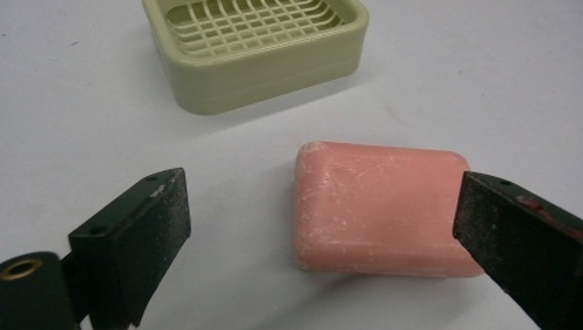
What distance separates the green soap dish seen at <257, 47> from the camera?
Around 15.2 cm
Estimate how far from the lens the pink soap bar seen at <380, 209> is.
Around 11.3 cm
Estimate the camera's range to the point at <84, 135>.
Around 15.5 cm
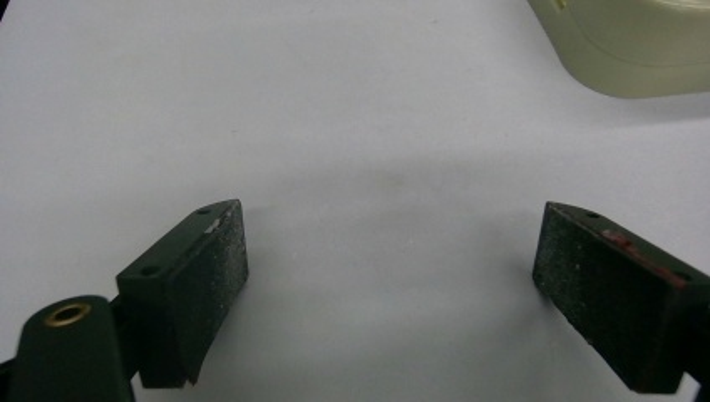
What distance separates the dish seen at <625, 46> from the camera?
Around 11.7 cm
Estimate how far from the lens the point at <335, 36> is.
Around 14.7 cm
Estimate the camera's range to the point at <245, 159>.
Around 12.0 cm
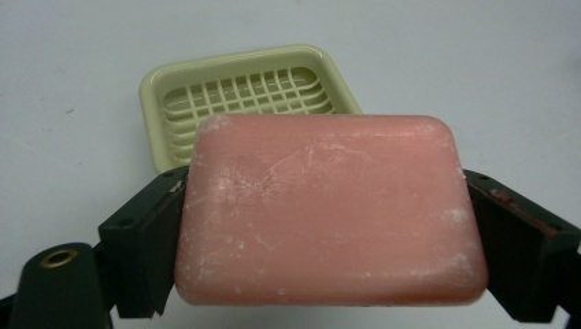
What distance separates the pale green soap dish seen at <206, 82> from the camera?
Around 18.9 cm
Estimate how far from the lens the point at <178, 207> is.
Around 7.8 cm
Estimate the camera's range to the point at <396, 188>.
Around 7.6 cm
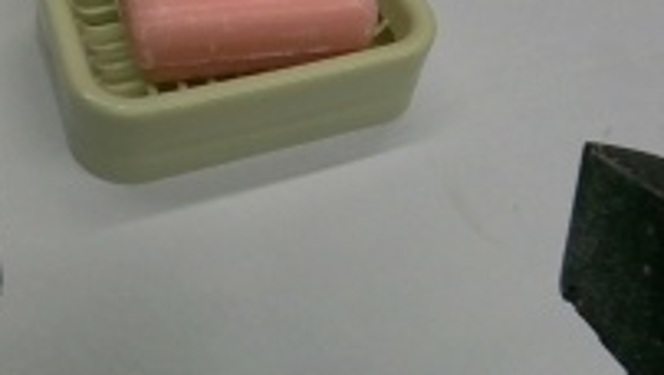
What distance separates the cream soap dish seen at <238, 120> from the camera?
Around 21.3 cm
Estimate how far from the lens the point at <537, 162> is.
Around 25.9 cm
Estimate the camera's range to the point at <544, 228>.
Around 24.5 cm
